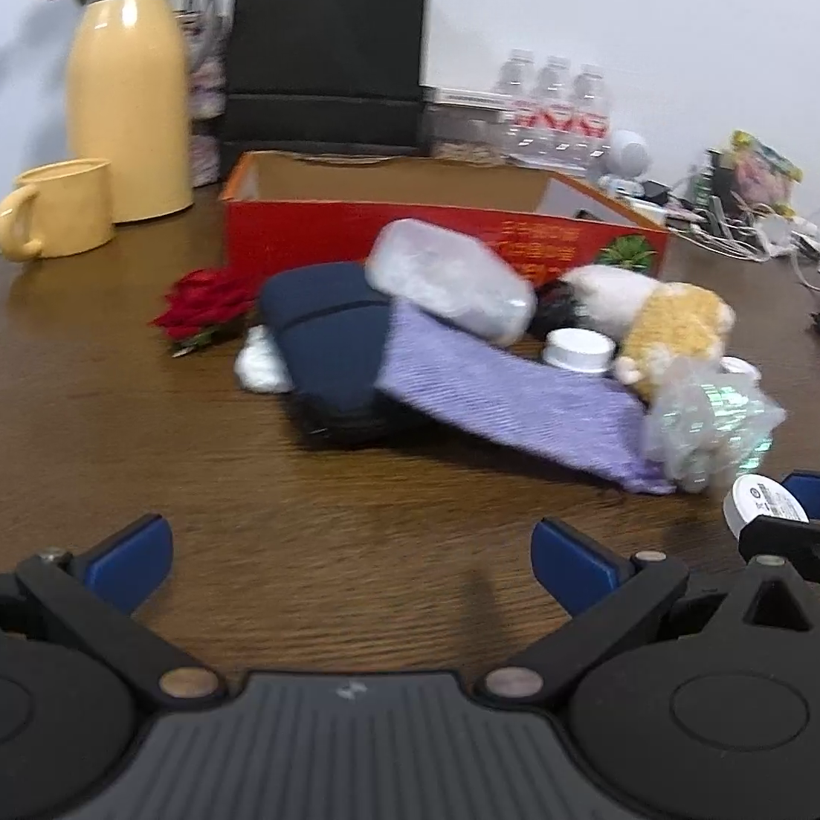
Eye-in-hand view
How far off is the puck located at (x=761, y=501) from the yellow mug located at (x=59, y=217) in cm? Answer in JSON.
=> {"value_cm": 53.0}
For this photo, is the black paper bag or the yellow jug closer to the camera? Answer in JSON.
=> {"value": "yellow jug"}
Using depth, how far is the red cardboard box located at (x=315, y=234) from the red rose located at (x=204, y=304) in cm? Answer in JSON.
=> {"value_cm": 8.9}
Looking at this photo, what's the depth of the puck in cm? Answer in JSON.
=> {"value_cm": 15.7}
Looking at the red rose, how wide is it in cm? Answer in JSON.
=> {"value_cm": 5.5}
